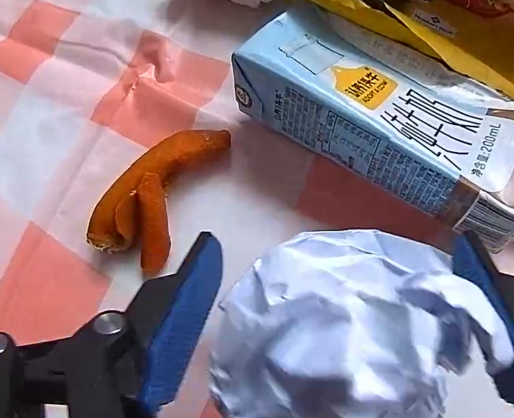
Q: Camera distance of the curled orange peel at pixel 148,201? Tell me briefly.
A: Depth: 6.1 inches.
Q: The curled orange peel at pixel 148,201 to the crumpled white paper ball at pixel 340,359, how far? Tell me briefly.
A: Somewhere around 4.0 inches.
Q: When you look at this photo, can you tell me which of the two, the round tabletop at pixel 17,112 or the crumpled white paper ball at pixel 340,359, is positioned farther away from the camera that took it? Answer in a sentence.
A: The farther one is the round tabletop.
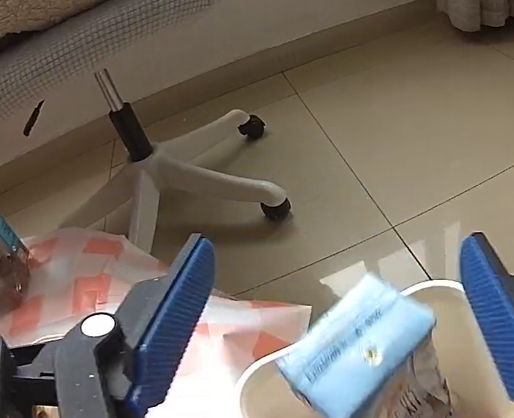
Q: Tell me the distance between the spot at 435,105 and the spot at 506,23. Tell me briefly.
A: About 21.3 inches apart.
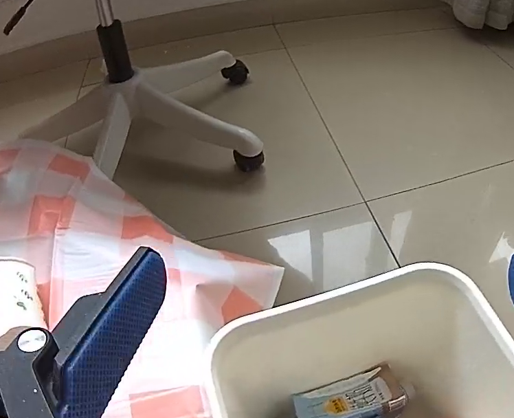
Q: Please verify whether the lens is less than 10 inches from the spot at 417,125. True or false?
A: False
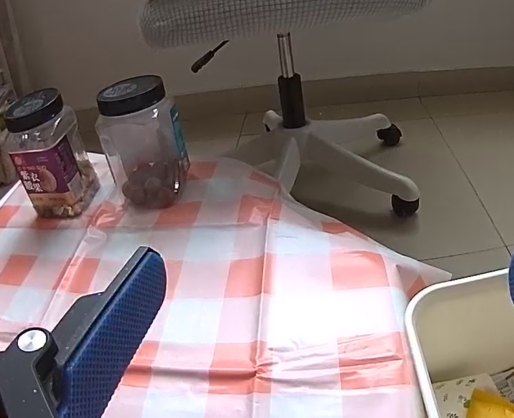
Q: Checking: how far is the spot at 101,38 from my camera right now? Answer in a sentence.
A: That's 51.7 inches.
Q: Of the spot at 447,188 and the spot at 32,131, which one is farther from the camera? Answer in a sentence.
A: I think the spot at 447,188.
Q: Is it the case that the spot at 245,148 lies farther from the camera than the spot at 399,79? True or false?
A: False
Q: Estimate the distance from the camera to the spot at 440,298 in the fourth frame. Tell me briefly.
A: 14.7 inches from the camera.
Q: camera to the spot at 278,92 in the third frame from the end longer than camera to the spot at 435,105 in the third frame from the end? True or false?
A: True
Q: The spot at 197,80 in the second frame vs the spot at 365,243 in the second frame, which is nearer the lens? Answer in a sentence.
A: Pretty sure it's the spot at 365,243 in the second frame.
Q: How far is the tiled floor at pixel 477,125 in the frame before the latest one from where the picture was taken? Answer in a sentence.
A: The tiled floor at pixel 477,125 in the frame before the latest one sits about 32.8 inches away.
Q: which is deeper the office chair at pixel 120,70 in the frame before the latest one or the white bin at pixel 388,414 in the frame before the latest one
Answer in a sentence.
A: The office chair is deeper.
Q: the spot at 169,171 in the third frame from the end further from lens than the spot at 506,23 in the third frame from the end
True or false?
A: False
